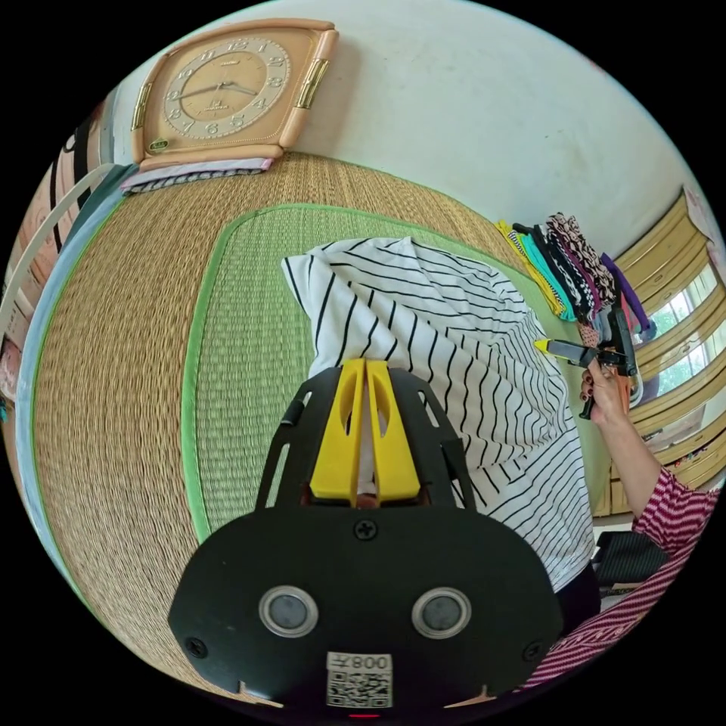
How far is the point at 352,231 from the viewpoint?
286mm

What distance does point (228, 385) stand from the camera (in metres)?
0.16

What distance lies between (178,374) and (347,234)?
0.28m

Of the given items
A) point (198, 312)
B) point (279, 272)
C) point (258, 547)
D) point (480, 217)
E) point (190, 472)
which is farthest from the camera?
point (480, 217)

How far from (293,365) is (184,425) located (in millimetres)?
111

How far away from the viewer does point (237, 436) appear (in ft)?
0.49

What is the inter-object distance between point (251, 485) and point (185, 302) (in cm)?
18.8

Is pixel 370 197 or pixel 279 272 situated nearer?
pixel 279 272

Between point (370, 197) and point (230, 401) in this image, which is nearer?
point (230, 401)

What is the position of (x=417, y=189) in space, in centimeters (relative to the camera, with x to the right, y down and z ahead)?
(14.3, -49.7, 45.3)

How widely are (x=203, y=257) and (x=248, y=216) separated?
9.9cm

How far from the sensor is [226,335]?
0.17 m

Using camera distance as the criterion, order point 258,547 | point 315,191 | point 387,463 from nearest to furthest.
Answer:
point 258,547, point 387,463, point 315,191

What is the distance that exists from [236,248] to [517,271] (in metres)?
0.71

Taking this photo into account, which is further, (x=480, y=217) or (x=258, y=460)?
(x=480, y=217)

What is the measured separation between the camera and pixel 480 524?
1.79 inches

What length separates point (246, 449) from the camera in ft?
0.49

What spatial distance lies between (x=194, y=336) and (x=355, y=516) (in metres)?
0.20

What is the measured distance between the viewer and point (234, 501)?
129mm

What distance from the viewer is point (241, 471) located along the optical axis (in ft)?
0.46

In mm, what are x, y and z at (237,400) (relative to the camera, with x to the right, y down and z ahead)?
(-109, 26, 159)

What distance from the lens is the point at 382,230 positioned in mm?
313

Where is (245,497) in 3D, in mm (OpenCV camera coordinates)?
(-95, 101, 134)
